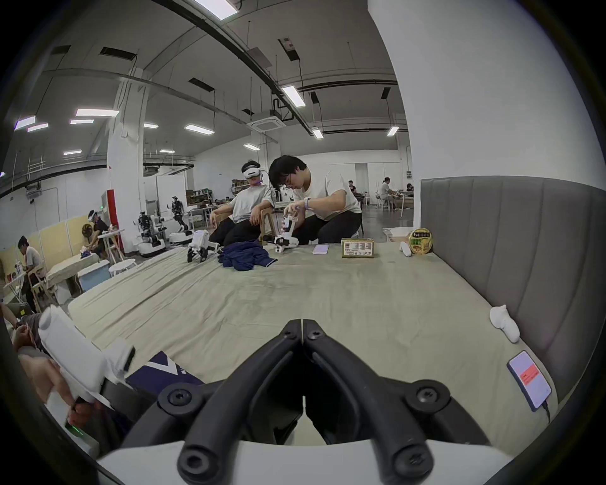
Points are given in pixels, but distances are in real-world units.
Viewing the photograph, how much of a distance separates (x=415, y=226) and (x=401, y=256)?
0.722 m

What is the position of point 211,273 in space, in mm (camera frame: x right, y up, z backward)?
(-432, -144, -769)

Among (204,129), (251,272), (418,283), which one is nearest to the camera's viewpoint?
(418,283)

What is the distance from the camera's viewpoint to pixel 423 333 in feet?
1.064

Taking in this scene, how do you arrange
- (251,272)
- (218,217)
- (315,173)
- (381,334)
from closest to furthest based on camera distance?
1. (381,334)
2. (251,272)
3. (315,173)
4. (218,217)

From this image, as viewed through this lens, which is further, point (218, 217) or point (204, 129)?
point (204, 129)

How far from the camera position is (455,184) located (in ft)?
1.708

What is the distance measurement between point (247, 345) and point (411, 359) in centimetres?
35.5

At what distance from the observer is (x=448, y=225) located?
0.610m

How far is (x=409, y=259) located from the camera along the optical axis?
739mm

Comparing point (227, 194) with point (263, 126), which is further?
point (227, 194)

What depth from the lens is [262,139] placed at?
27.189 feet

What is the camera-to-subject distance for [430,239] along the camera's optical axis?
2.485 feet

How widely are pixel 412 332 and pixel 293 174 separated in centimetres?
103.6

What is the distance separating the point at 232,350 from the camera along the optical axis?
0.341 meters

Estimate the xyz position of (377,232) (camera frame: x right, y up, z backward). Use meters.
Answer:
(1.411, 0.192, -3.241)

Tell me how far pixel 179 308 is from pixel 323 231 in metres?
0.931

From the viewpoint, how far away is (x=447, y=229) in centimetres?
61.7

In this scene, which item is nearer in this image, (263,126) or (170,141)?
(263,126)

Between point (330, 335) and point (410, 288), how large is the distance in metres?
0.330

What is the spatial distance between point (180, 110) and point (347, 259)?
8.567 metres

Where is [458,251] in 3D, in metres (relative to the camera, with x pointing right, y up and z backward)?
(0.615, -0.033, -0.538)

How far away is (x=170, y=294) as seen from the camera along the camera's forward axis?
58.1 cm
